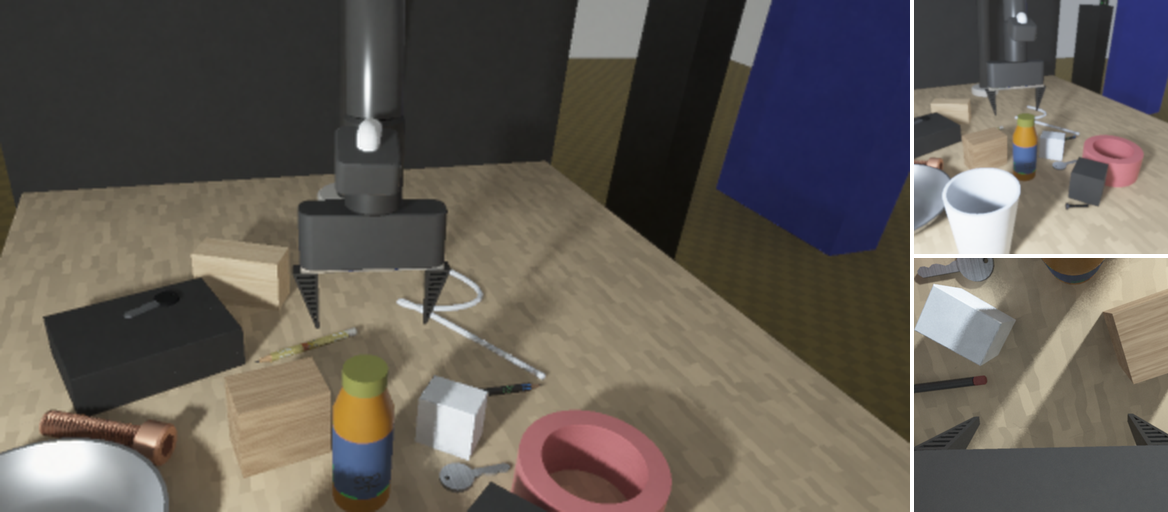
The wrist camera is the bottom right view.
Ignoring left-right and up-down, how far ahead of the fingers along the gripper's pointing direction is the block at (964, 323) (inches)? Return JSON. Answer: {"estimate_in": 1.5}
Which horizontal and vertical shift centers the end effector on the block at (964, 323) (inches)? Return JSON. Count left and down as positive. Answer: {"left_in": 2.3, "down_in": -1.9}
Camera frame question: should the TCP go up or down to point at the key? Return JSON. Answer: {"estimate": "up"}
